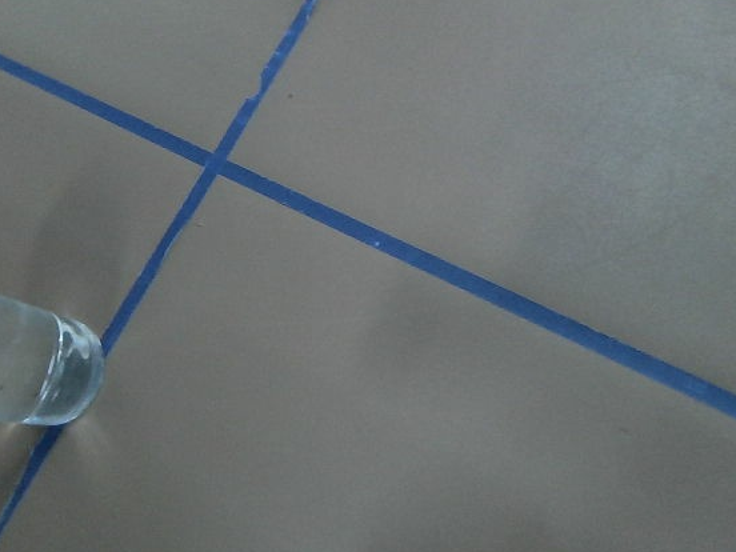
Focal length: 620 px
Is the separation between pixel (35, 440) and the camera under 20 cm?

nope

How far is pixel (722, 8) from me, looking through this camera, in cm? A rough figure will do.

approx. 33 cm

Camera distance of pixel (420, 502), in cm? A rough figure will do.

approx. 30 cm

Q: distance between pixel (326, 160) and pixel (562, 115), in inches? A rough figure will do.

approx. 5 in

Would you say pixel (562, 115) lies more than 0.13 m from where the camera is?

yep

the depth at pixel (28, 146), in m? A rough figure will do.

approx. 0.40 m

